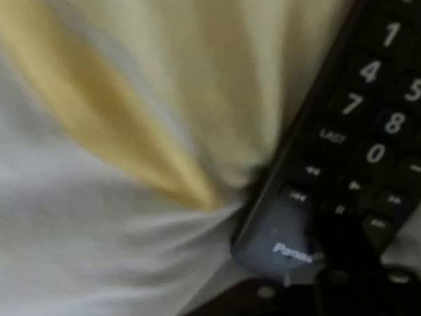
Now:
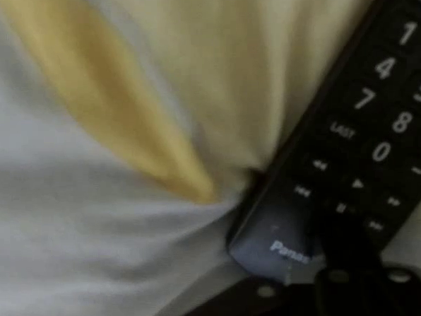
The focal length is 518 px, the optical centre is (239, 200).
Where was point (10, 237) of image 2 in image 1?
[40, 256]
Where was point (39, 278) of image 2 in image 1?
[71, 290]
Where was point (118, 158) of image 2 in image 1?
[125, 176]
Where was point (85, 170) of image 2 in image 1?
[96, 190]
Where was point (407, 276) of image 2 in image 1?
on the gripper
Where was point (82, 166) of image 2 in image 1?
[94, 186]
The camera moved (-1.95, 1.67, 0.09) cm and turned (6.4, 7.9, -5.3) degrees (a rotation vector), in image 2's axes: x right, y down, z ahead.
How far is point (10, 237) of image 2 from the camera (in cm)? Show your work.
Match in image 1: (40, 256)
Lens distortion: small
With the camera's turn undone = (40, 256) rotated by (-6.4, -7.9, 5.3) degrees = (-59, 297)
Shift in x = -59 − 10 = -69 px
Pixels from centre = -59 − 239 = -298 px
Depth = (focal length × move right − pixels from centre × move ahead) ÷ shift = (518 × (-1.95) − (-298) × 0.09) ÷ (-69) = (-1010.1 − (-26.82)) ÷ (-69) = -983.28 ÷ (-69) = 14.3 cm
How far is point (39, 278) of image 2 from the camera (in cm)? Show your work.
Match in image 1: (71, 290)
Lens distortion: small
With the camera's turn undone = (71, 290) rotated by (-6.4, -7.9, 5.3) degrees = (-29, 337)
Shift in x = -29 − 39 = -68 px
Pixels from centre = -29 − 239 = -268 px
Depth = (focal length × move right − pixels from centre × move ahead) ÷ shift = (518 × (-1.95) − (-268) × 0.09) ÷ (-68) = (-1010.1 − (-24.12)) ÷ (-68) = -985.98 ÷ (-68) = 14.5 cm
